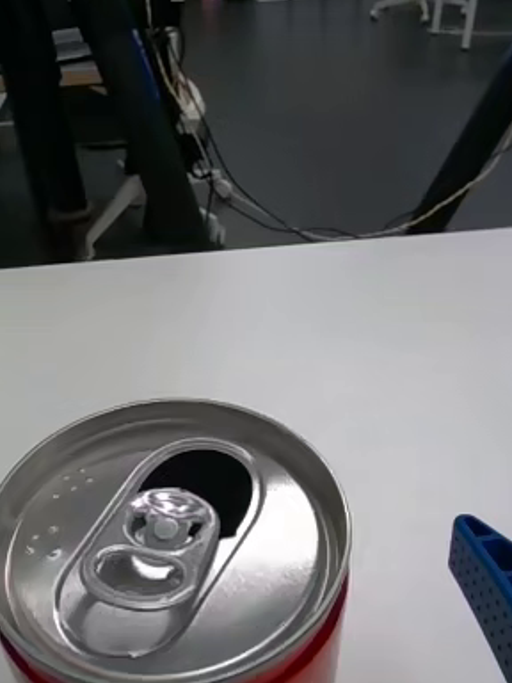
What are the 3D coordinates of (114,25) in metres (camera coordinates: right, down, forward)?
(-0.106, -0.235, 0.512)

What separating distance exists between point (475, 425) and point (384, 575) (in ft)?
0.27

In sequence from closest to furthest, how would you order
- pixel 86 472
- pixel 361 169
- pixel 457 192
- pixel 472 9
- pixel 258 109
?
pixel 86 472, pixel 457 192, pixel 361 169, pixel 258 109, pixel 472 9

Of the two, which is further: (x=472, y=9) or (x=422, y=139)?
(x=472, y=9)

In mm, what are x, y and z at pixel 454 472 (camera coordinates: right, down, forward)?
(68, 45, 246)

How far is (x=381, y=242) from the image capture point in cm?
39.1

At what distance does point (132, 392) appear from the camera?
28.4cm

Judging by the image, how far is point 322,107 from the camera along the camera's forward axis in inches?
137.84

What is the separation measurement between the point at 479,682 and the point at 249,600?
0.400ft

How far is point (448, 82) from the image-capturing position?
3810 millimetres

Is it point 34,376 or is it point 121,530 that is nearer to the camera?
point 121,530

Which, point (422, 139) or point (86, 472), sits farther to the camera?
point (422, 139)

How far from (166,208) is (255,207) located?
76.46 inches

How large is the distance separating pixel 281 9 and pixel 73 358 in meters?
6.15

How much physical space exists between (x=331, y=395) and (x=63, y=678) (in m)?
0.21

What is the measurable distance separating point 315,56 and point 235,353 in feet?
14.84

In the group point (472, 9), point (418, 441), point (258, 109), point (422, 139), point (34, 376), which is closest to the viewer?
point (418, 441)

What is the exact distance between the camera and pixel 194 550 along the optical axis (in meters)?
0.10

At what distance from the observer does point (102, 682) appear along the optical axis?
0.258 ft

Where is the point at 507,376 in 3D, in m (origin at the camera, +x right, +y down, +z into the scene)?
(0.102, 0.014, 0.293)

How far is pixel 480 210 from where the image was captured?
2439 millimetres

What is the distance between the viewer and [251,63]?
4332 millimetres

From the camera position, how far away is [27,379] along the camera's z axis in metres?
0.29
